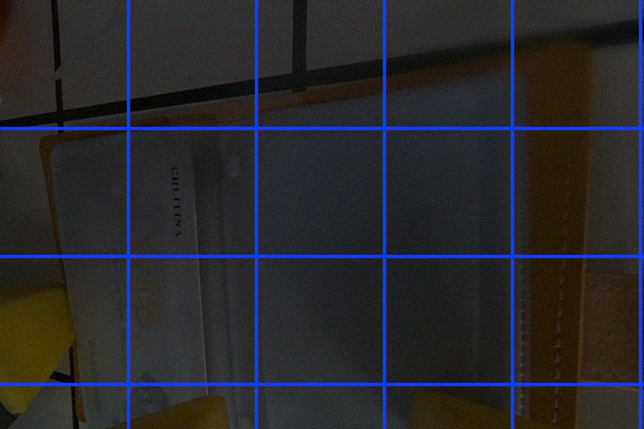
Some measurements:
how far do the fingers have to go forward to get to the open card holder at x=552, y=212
5 mm
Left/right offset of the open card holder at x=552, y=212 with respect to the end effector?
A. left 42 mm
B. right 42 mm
B. right 42 mm
